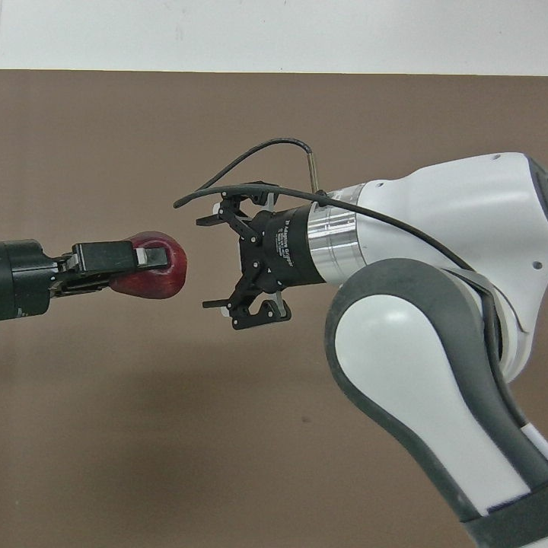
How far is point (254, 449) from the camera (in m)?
0.845
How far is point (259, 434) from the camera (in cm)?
84.8
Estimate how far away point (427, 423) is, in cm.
30.2
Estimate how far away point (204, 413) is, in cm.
85.2
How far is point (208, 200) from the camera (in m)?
0.897
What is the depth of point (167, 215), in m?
0.896
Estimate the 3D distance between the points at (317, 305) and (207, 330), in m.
0.190
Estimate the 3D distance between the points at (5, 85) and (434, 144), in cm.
76.5
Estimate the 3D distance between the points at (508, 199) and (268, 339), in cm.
55.2
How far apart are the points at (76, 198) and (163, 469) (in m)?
0.473
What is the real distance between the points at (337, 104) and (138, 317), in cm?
51.2
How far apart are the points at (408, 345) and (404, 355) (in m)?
0.006
